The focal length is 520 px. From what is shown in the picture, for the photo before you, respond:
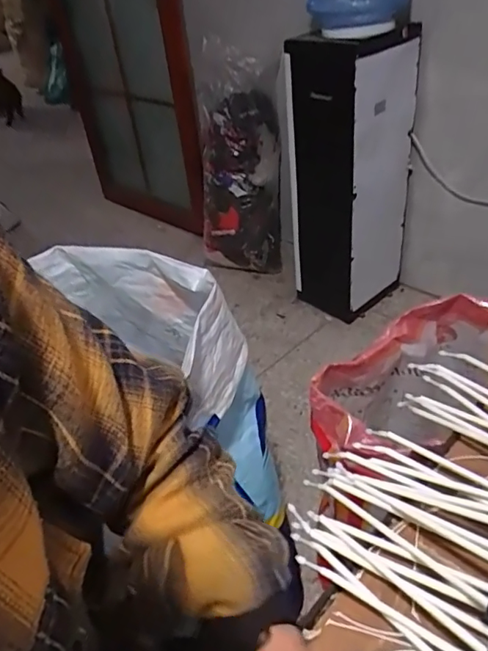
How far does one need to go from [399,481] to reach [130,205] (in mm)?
2147

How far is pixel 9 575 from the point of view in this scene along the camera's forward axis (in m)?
0.208

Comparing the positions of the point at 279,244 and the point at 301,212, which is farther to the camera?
the point at 279,244

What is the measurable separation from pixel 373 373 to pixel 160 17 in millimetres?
1332

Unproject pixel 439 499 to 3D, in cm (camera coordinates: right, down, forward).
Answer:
(15.5, 13.7, 41.3)

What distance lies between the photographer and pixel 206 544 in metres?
0.288

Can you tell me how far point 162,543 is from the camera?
302 millimetres

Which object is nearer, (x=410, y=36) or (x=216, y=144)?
(x=410, y=36)

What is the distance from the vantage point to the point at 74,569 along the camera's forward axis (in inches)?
11.00

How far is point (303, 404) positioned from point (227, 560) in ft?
3.822

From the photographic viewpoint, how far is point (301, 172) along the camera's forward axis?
143.1 centimetres

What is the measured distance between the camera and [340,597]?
384 millimetres

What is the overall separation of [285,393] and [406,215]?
27.50 inches

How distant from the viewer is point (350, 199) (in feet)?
4.612

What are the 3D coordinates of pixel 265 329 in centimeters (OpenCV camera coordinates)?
(6.9, 1.4, 168.4)

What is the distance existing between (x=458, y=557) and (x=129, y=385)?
287mm

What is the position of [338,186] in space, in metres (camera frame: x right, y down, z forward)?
(0.254, -0.372, 1.399)

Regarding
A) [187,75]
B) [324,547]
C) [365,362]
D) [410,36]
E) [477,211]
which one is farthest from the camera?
[187,75]

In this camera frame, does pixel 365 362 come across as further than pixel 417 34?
No

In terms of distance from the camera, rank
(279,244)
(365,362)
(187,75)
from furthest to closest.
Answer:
1. (279,244)
2. (187,75)
3. (365,362)

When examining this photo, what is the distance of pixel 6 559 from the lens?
0.208 meters

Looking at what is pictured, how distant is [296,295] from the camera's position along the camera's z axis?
1745 mm

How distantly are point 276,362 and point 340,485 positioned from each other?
1141mm
